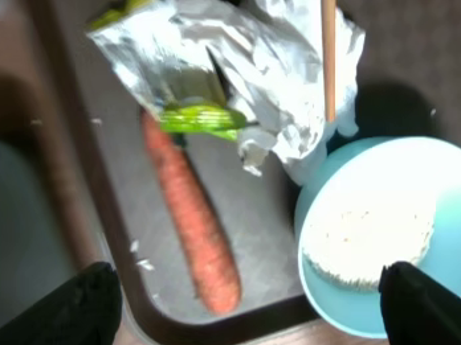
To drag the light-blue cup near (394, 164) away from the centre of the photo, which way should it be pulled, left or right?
Right.
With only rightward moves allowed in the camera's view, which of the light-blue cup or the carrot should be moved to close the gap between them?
The carrot.
